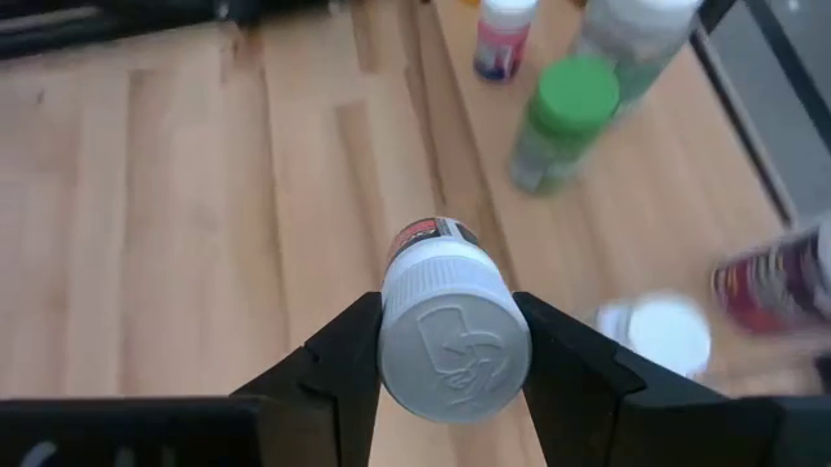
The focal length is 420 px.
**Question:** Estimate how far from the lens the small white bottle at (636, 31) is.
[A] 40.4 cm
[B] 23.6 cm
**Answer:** B

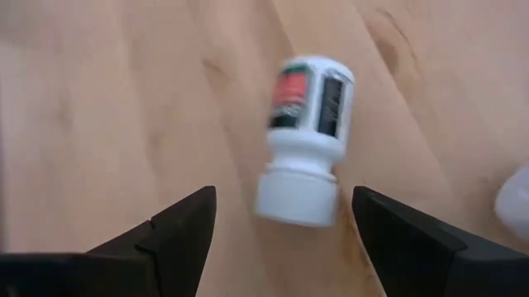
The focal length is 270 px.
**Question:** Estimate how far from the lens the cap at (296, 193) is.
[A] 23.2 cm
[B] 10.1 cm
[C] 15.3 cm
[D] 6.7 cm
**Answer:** B

